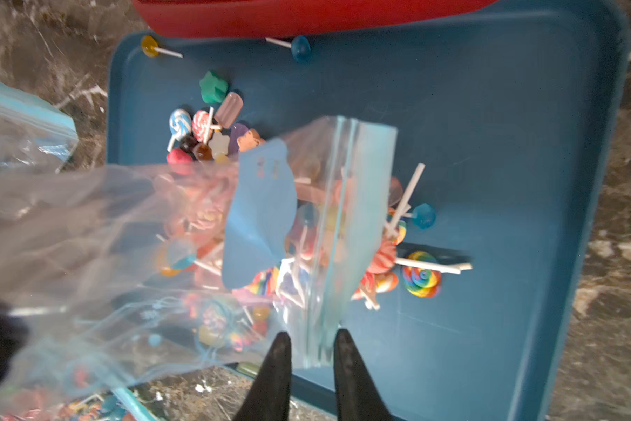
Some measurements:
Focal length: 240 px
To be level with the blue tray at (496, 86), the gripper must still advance 9.1 centimeters.
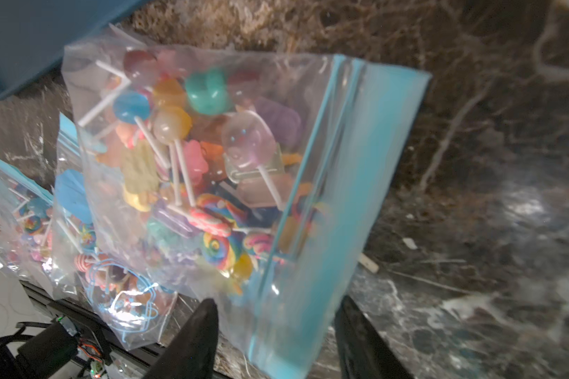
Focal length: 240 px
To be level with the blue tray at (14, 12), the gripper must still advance 14.5 centimeters.
